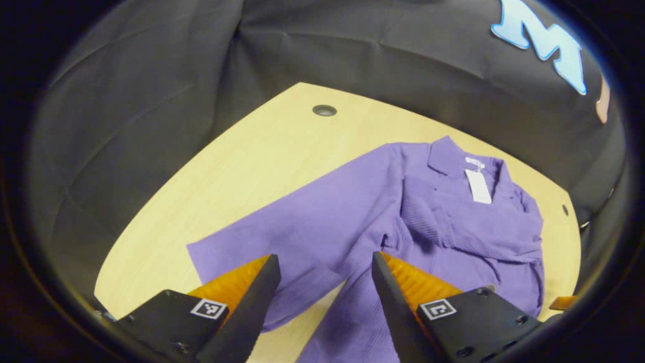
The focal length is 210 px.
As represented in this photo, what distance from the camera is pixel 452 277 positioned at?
0.570 feet

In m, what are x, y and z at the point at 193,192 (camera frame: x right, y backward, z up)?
(-0.182, -0.241, -0.020)

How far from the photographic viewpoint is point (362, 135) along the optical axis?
0.374 metres

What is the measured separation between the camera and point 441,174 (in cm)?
30.8

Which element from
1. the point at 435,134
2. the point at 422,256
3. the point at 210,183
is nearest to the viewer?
the point at 422,256

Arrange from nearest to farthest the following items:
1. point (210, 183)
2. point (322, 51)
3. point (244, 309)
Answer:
1. point (244, 309)
2. point (210, 183)
3. point (322, 51)

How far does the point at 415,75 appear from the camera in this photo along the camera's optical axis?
440mm

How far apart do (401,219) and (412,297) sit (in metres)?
0.148

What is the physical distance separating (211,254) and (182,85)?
79.4 cm

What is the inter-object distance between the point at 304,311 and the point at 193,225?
0.169m

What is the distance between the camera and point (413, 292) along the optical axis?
8.6 centimetres

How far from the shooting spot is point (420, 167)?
30.8 centimetres

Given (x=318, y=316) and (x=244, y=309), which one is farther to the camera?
(x=318, y=316)

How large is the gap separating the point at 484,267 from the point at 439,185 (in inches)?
6.46

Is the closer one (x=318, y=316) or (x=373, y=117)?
(x=318, y=316)

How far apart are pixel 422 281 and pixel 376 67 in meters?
0.595

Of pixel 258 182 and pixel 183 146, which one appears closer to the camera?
pixel 258 182

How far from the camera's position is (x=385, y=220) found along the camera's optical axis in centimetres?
22.7

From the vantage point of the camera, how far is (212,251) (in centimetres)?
18.6

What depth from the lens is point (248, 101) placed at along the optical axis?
0.858 m

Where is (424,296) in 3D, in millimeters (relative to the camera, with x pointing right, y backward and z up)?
(53, -79, -69)

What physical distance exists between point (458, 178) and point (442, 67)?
1.165ft

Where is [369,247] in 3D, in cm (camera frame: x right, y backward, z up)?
(5.1, -20.6, -8.3)
